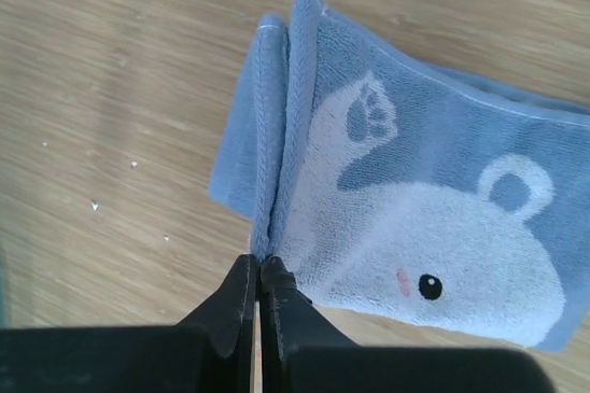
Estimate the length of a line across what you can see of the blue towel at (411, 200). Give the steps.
Real size ≈ 14.9 cm
Edges: (364, 311), (467, 74)
Apparent size = sqrt((467 - 364)^2 + (311 - 74)^2) = 258 px
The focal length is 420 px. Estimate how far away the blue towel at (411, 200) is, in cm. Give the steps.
Depth = focal length * real size / apparent size = 420 * 14.9 / 258 = 24.3 cm
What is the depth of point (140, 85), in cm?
29.6
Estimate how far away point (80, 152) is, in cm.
32.4
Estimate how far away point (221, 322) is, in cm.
8.5
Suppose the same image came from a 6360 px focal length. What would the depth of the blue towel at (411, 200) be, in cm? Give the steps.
Depth = focal length * real size / apparent size = 6360 * 14.9 / 258 = 367.3 cm
